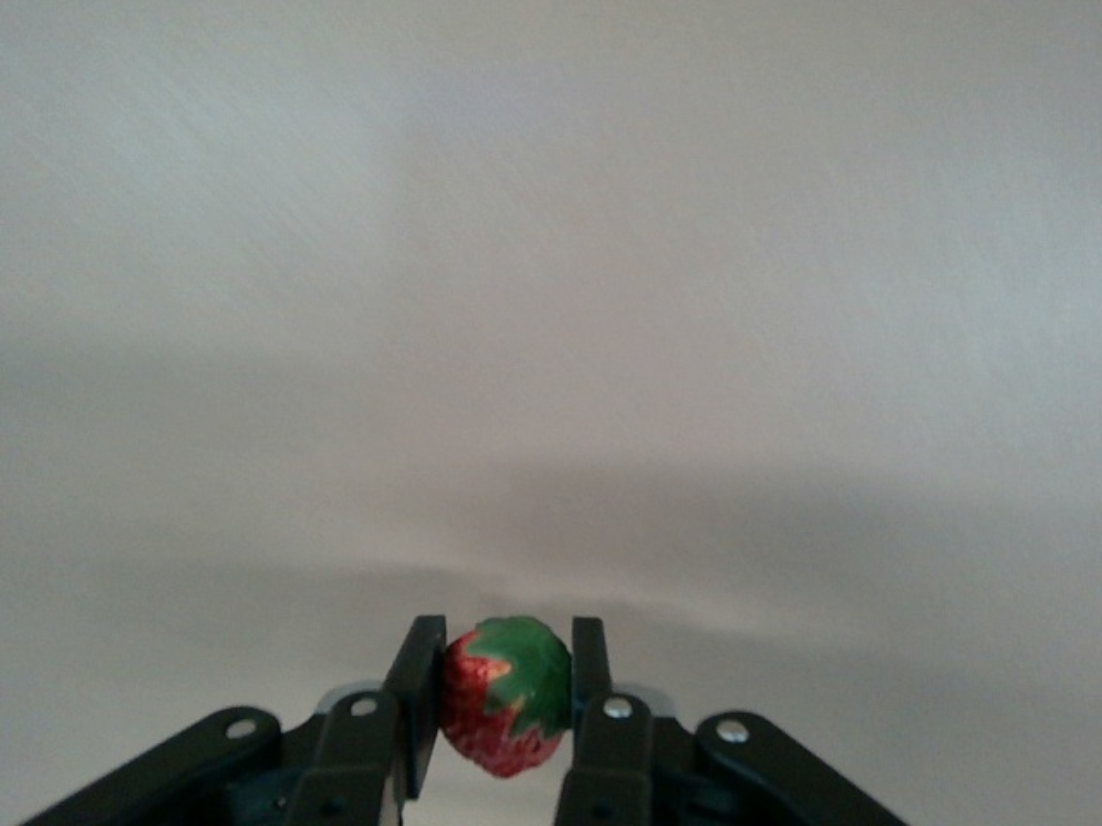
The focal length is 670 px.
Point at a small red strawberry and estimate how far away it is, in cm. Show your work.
Position in the image: (507, 670)
Edges: (506, 618), (506, 776)
Size in pixels = 776 - 618 = 158 px
True size ≈ 3.2 cm
Distance from the camera = focal length × true size / size in pixels = 670 × 3.2 / 158 = 13.6 cm
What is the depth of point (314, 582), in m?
0.194
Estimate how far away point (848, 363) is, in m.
0.188
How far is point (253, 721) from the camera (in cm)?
11.2
